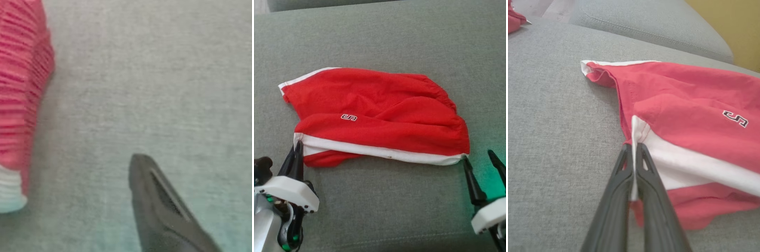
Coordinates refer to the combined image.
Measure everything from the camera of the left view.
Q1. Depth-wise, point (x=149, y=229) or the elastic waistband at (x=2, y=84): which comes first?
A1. point (x=149, y=229)

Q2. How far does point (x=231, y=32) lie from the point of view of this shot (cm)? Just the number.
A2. 21

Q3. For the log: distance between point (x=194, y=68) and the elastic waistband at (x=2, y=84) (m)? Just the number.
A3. 0.10

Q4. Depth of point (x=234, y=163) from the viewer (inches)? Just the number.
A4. 6

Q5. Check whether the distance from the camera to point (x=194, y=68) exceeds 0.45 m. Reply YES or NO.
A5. NO

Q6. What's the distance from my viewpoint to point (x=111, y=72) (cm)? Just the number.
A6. 18

